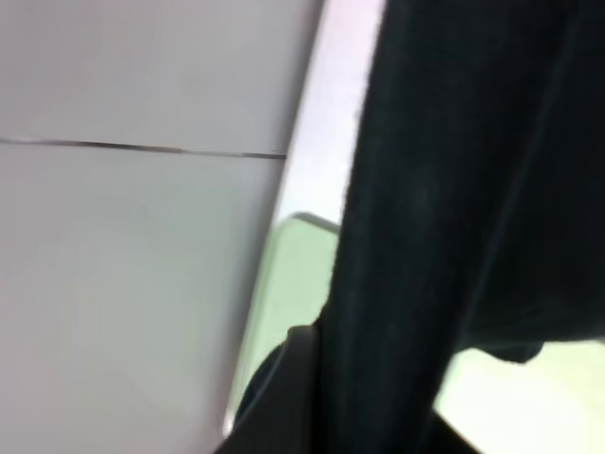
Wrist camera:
**What's the distance to pixel x=497, y=393 from the camera position? Tell me briefly.**
Roughly 49.0 cm.

**What's the distance to pixel x=333, y=47 from the camera position? Tell me briefly.**
Roughly 59.0 cm.

**What's the distance to pixel x=505, y=410 from the camera position? Tell me briefly.**
Roughly 48.6 cm.

**What's the distance to pixel x=550, y=423 from the camera position? Tell me briefly.**
Roughly 46.1 cm.

**What's the distance to pixel x=238, y=32 from the camera position? Tell me briefly.**
Roughly 54.7 cm.

**What's the distance to pixel x=297, y=182 from the camera position? Tell me briefly.**
Roughly 63.1 cm.

**Please estimate how far pixel x=497, y=393 lies from pixel x=550, y=423. Tell me briefly.**
Best guess: 4.6 cm.

